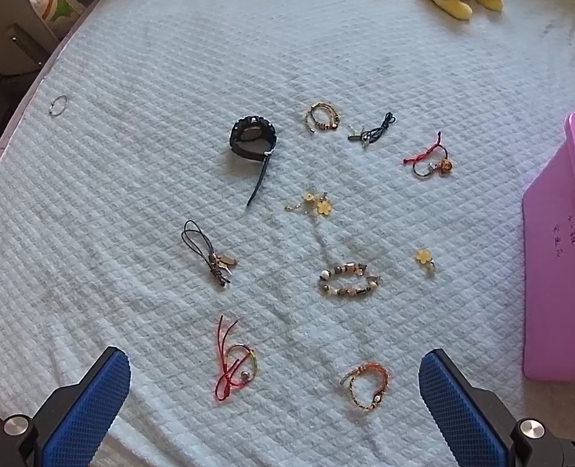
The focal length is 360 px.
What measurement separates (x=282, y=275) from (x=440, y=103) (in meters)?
0.41

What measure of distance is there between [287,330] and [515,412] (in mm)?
348

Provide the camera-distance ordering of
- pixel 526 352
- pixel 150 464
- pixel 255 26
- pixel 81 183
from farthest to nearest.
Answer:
pixel 255 26 → pixel 81 183 → pixel 526 352 → pixel 150 464

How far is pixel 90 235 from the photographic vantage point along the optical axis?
49.2cm

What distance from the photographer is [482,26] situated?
663 millimetres

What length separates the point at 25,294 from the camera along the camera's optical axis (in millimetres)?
459

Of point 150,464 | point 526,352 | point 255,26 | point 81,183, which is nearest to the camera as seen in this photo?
point 150,464

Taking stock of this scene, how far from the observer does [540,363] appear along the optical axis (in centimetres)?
36.4

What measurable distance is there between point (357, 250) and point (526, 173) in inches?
13.85

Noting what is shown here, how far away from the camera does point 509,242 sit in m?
0.48

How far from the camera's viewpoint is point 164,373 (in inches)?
16.61

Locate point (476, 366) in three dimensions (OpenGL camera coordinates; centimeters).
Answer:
(25.6, -17.5, -41.5)

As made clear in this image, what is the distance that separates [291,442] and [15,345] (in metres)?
0.44

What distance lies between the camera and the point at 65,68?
63.1 centimetres

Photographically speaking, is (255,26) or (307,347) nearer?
(307,347)

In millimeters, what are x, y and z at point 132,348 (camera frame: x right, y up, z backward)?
(-205, -151, -429)

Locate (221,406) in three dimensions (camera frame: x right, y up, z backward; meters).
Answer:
(-0.081, -0.214, -0.407)

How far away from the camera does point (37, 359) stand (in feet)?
1.38

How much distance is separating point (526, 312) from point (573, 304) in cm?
12.1

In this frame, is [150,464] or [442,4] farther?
[442,4]

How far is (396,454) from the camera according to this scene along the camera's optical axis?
0.38 m

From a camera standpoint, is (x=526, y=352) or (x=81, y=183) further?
(x=81, y=183)

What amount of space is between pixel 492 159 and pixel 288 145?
0.34 metres
